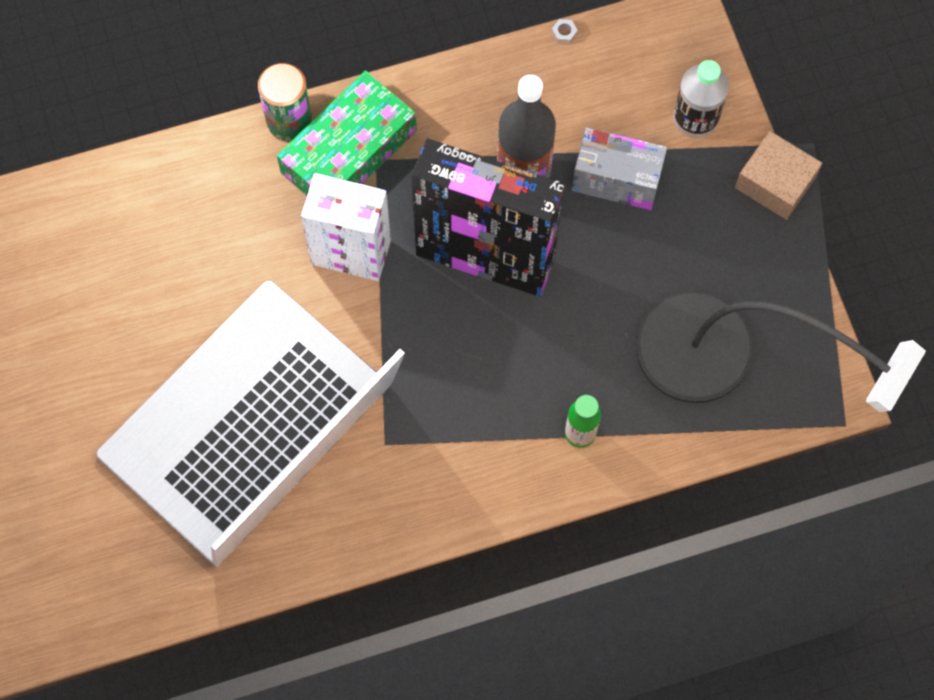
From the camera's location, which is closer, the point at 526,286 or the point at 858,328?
the point at 526,286

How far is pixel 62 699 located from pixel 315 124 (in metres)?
1.089

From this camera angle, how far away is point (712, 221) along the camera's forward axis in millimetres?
2624

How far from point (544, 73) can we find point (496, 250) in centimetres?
35.6

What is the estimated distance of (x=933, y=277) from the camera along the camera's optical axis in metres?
3.277

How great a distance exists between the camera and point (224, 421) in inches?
99.07

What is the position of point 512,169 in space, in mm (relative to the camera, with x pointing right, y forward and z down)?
(57, 2345, -229)

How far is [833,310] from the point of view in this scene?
2.585 metres

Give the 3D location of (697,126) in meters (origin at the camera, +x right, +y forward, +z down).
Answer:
(0.327, 2.628, -0.318)

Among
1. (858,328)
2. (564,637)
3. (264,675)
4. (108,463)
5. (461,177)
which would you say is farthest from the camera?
(858,328)

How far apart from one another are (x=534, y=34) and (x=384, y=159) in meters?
0.300

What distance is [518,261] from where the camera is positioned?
248.7 centimetres

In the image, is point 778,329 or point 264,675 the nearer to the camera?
point 264,675

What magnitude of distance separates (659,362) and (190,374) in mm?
644

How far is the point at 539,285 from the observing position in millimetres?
2546

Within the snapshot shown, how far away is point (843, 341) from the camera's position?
223.9cm

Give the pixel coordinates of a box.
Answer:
(618, 169)

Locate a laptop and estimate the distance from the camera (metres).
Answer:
[243, 421], 2.515 metres

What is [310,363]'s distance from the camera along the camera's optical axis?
2.542 m
